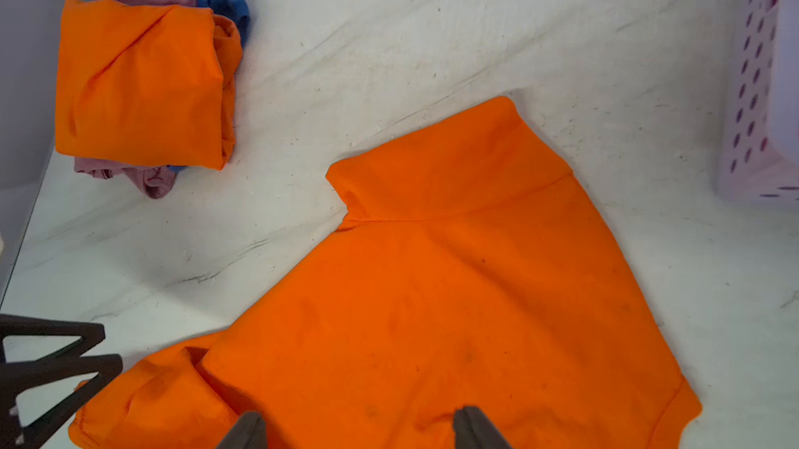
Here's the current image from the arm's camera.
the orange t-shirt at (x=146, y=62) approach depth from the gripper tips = 13 inches
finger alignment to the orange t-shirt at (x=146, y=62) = left 9 inches, then up 3 inches
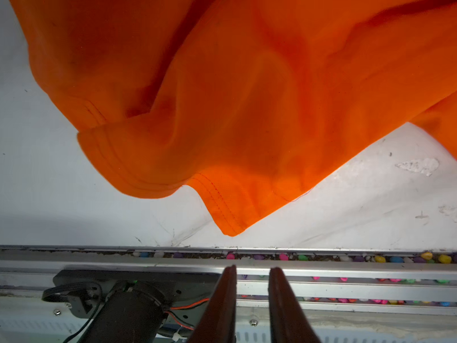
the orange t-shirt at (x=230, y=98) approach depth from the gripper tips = 2 inches
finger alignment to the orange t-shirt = left 1 inch, then up 3 inches
